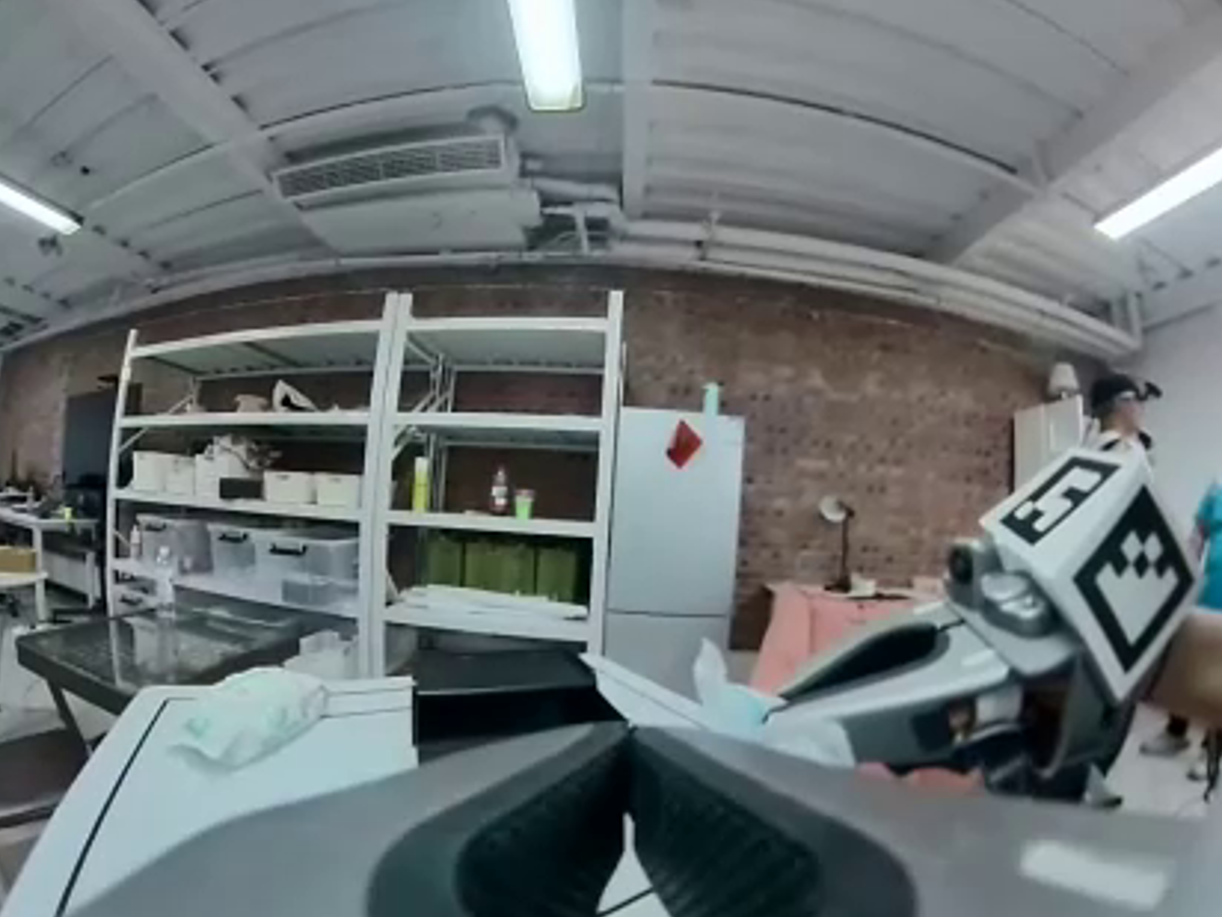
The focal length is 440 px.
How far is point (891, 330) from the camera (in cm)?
247.9
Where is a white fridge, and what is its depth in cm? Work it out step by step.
Position in the image: (674, 485)
Endpoints: (611, 546), (735, 556)
Apparent size = √((735 − 611)² + (556 − 546)²) = 124 px
True size ≈ 52.7 cm
Distance from the camera = focal length × true size ÷ apparent size = 440 × 52.7 ÷ 124 = 187.0 cm
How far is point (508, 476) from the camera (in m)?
2.466
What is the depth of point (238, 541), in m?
1.805
